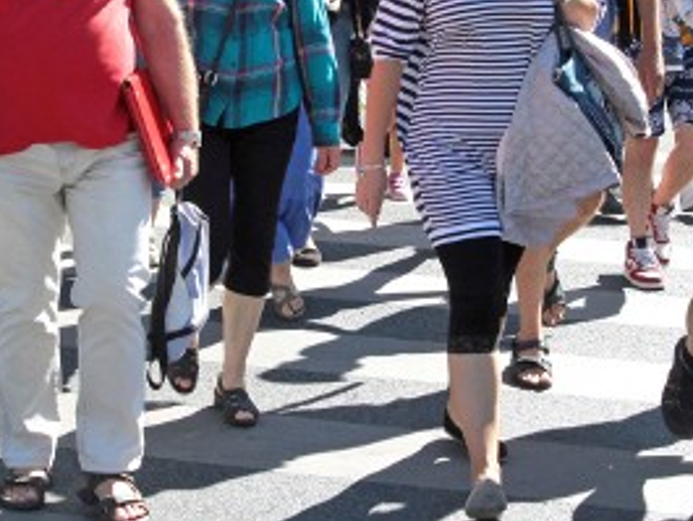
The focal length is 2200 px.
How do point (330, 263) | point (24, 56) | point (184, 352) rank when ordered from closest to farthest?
point (24, 56), point (184, 352), point (330, 263)

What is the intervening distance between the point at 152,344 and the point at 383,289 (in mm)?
2682

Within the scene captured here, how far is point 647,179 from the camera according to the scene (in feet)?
30.4

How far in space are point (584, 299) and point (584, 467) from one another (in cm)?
255

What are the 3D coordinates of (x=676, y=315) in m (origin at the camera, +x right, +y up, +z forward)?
(1.33, -0.22, 8.95)

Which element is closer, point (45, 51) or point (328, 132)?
point (45, 51)

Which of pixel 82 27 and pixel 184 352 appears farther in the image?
pixel 184 352

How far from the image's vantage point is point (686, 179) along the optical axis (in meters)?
9.64

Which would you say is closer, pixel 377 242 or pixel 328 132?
pixel 328 132

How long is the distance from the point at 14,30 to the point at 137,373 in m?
0.99

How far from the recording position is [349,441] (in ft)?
22.9

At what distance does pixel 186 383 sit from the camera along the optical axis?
7.45m

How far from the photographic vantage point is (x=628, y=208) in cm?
938

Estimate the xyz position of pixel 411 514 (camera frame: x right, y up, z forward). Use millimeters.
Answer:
(182, -709, 6211)

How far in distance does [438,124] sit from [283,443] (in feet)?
4.21

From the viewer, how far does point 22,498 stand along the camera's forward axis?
20.0ft

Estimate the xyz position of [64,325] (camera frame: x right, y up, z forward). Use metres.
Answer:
(-1.10, -0.26, 8.57)

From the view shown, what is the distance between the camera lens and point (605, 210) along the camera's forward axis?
37.2ft

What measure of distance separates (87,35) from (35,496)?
51.3 inches

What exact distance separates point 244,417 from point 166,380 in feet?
1.95

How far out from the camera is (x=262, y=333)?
8472 millimetres

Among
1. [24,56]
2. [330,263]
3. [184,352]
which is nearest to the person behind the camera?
[24,56]

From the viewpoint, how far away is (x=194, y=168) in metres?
6.05
